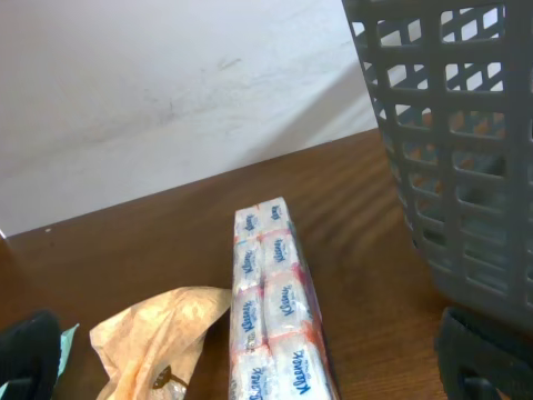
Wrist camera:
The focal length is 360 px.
- is the bag near (156, 340) more right than the gripper fingers
Options: Yes | No
- No
- Along the viewing direction, how far away is the bag near (156, 340)?
Options: 439 mm | 655 mm | 295 mm | 198 mm
- 295 mm
- Give the horizontal offset in the image from the fingertips to the pack near (278, 300).
- 12 mm right
- What is the depth gap between the gripper fingertips and the pack near (278, 300), along the approach direction only?
Options: 67 mm | 216 mm | 120 mm | 390 mm
- 120 mm
